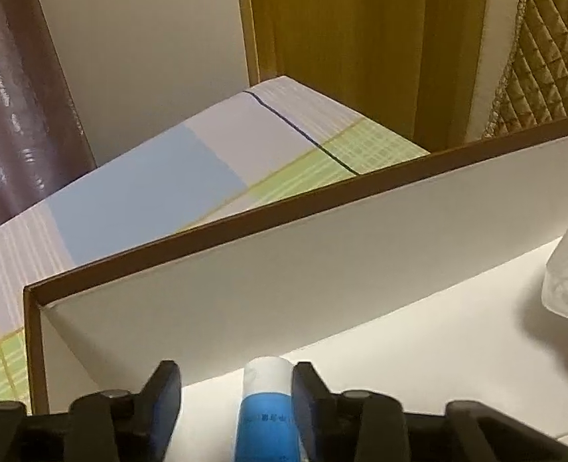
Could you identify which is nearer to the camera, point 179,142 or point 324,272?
point 324,272

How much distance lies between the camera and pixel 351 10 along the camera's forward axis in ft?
1.74

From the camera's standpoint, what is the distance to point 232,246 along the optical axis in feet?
0.67

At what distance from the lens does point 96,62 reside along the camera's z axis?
34.08 inches

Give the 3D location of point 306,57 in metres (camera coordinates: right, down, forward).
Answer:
(0.027, -0.191, 0.524)

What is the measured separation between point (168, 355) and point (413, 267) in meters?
0.14

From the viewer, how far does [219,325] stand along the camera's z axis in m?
0.24

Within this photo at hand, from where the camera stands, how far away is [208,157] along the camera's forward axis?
1.359 ft

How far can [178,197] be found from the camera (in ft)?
1.26

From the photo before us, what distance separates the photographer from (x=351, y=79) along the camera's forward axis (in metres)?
0.60

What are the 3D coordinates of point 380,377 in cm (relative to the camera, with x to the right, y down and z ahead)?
(5.6, 8.2, 26.8)

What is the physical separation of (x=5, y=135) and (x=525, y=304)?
124.9 centimetres

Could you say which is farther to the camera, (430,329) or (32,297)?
(430,329)

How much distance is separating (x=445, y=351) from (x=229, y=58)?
38.1 centimetres

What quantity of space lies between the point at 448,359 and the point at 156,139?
311 mm

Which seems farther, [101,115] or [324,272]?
[101,115]

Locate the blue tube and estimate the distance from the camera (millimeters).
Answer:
(261, 440), 221 millimeters

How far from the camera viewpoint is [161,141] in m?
0.43
